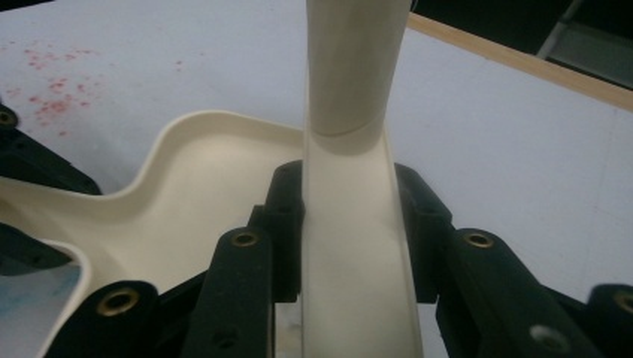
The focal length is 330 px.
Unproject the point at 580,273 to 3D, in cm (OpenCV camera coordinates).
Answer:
(14.4, 5.2, 17.6)

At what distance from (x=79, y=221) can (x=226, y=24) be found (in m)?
0.265

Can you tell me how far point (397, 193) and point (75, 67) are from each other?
29.4 cm

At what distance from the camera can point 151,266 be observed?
0.145 m

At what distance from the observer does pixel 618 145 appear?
0.257 m

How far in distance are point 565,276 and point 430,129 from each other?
0.127 m

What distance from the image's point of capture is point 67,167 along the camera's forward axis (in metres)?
0.139

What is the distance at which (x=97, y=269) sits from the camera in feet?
0.393

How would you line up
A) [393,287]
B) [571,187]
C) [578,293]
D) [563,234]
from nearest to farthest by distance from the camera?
[393,287]
[578,293]
[563,234]
[571,187]

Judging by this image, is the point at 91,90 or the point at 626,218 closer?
the point at 626,218

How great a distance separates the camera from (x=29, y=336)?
0.440 ft

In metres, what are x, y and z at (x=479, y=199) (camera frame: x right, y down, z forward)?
(0.104, 0.013, 0.206)

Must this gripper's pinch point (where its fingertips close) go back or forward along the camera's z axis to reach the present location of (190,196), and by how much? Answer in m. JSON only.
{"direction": "forward", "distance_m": 0.065}

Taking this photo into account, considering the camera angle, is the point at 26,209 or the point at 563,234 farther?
the point at 563,234

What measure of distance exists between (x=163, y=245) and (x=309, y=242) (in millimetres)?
105

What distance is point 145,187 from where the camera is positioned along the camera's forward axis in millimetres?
160

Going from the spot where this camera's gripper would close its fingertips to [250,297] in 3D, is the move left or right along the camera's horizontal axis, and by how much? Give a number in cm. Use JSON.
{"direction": "left", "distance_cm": 2.0}

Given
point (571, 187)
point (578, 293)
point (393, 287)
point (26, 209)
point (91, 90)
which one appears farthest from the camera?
point (91, 90)

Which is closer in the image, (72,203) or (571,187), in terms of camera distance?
(72,203)

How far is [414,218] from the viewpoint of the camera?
81 millimetres

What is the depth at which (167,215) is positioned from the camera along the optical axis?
0.549ft

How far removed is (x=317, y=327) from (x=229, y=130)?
152 millimetres

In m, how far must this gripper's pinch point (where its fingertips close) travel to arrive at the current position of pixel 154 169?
0.106

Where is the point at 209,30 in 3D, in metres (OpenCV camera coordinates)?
(-0.107, -0.149, 0.325)

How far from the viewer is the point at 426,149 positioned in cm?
23.3

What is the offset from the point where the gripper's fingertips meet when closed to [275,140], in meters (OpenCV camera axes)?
(-0.034, -0.030, 0.093)

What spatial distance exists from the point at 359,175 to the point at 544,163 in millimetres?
207
